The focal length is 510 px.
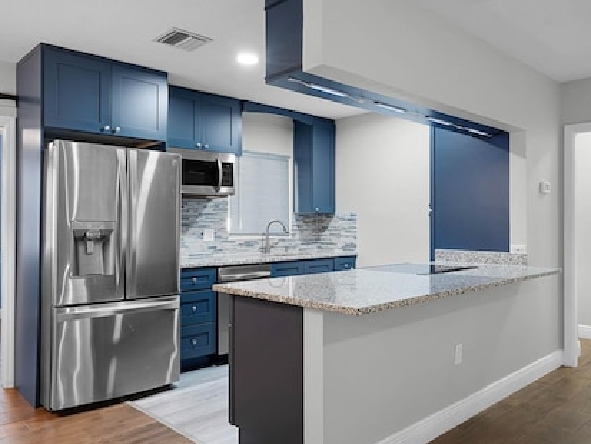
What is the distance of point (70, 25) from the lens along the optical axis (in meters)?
3.10

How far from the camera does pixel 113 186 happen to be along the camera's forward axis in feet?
11.7

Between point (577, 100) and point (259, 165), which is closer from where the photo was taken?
point (577, 100)

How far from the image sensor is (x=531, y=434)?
3.01 metres

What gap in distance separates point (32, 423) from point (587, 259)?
5371mm

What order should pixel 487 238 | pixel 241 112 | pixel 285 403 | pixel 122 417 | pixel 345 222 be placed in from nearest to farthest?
pixel 285 403, pixel 122 417, pixel 487 238, pixel 241 112, pixel 345 222

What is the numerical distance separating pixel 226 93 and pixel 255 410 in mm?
3067

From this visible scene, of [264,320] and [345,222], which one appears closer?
[264,320]

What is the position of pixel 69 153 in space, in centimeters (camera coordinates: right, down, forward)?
(-152, -46, 338)

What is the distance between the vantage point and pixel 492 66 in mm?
3589

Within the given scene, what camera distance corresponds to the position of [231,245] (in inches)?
209

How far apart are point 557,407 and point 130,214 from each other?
3245mm

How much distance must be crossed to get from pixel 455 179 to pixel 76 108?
3.11m

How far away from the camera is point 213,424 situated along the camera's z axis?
125 inches

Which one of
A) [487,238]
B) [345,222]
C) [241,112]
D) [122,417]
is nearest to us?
[122,417]

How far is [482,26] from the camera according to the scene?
10.4 ft

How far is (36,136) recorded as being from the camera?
3.49 metres

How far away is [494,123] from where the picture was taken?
374 cm

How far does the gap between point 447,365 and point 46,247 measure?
2.72 m

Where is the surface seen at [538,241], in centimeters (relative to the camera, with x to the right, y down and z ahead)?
(200, 16, 417)

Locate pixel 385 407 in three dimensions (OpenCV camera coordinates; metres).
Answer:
(0.47, 0.96, 2.65)

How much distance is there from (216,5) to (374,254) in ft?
11.7

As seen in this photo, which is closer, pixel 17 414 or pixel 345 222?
pixel 17 414
